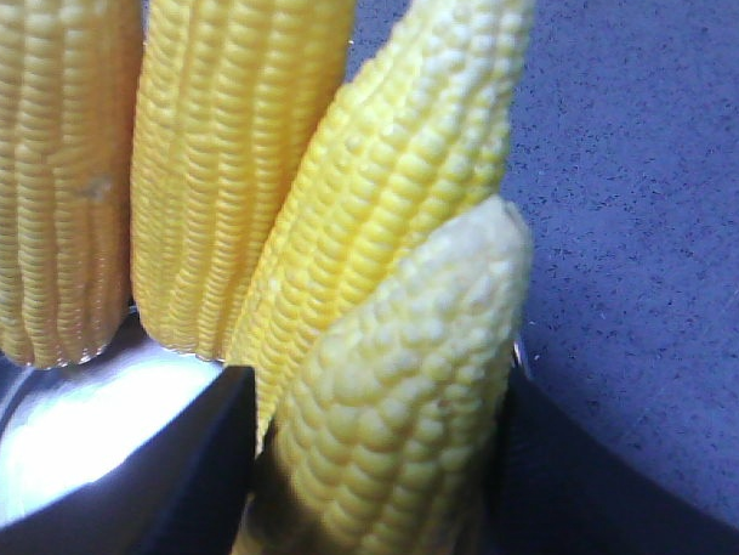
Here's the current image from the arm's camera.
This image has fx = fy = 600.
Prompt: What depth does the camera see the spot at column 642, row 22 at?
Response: About 36.3 cm.

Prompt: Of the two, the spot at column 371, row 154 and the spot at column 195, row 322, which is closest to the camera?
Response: The spot at column 371, row 154.

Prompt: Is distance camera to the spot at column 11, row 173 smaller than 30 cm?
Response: Yes.

